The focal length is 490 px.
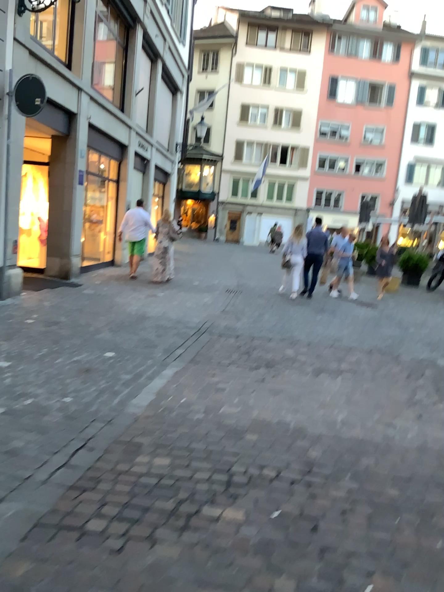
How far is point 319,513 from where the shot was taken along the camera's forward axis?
237 centimetres

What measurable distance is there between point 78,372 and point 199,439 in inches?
61.3

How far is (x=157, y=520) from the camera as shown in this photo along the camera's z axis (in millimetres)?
2207

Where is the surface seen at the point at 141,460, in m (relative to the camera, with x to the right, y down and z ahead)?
(-0.45, 0.97, 2.79)

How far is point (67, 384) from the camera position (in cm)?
390

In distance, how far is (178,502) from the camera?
238cm

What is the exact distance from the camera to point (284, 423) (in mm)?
3523

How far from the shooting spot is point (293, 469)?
9.22 ft

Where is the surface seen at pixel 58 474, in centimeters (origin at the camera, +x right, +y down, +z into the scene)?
(-86, 97, 257)

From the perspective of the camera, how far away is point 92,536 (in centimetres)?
206

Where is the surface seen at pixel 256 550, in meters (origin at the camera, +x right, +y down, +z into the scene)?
(0.15, 1.09, 2.04)

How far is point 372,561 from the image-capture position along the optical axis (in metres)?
2.04

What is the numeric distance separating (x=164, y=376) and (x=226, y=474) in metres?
1.79

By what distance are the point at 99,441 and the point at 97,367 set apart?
1483mm

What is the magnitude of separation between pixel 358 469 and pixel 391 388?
1.97m

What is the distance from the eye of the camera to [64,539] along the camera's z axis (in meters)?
2.04
